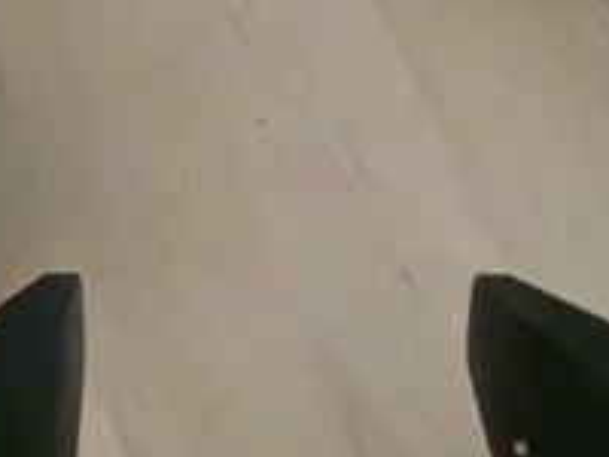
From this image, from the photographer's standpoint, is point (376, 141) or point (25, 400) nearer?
point (25, 400)

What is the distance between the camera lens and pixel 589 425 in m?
0.086

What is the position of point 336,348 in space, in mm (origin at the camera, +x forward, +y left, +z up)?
(218, -6, -25)

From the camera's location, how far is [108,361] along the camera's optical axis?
0.222 m

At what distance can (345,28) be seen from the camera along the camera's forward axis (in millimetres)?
236

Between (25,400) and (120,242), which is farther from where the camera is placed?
(120,242)

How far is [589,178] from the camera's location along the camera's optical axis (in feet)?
0.729

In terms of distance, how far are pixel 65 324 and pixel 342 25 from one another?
0.529 feet

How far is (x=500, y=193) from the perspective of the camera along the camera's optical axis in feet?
0.731

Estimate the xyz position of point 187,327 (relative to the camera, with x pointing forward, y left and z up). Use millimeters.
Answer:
(222, 27, -22)

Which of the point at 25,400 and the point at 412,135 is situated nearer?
the point at 25,400

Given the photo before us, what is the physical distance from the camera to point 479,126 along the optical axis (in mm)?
227

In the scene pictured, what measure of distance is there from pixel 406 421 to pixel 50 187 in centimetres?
9.8

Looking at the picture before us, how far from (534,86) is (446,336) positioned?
0.197 ft

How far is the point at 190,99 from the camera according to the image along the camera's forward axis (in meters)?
0.235

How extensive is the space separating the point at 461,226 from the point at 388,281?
0.020m

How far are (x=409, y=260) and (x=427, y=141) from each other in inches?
1.09

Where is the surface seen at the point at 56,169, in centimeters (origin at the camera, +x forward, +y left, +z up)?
(23.4, 6.0, 1.4)

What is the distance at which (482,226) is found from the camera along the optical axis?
222mm

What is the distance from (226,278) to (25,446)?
0.479 feet

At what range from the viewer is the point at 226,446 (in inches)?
8.47
